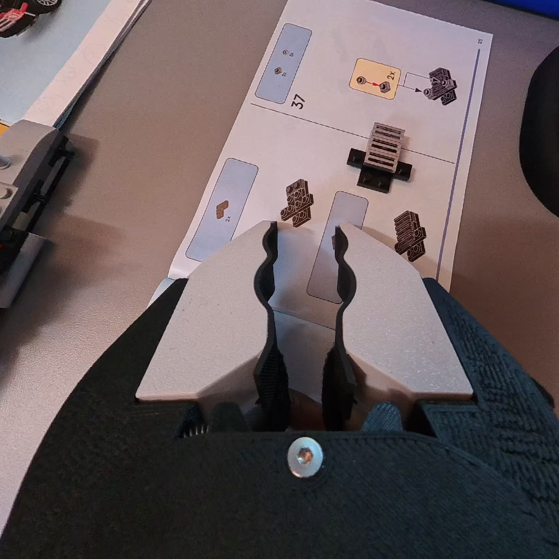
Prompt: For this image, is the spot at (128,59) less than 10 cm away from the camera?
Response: no

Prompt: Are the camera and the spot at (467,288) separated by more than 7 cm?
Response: yes

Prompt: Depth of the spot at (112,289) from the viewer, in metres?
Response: 0.15 m

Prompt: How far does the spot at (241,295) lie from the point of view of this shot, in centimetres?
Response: 9 cm

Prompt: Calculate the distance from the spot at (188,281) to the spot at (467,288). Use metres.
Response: 0.12 m

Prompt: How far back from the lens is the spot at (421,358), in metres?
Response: 0.07 m

